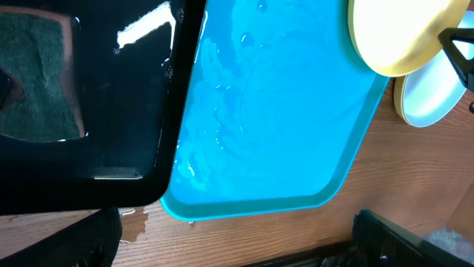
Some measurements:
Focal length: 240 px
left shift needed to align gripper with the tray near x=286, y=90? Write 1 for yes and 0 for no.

0

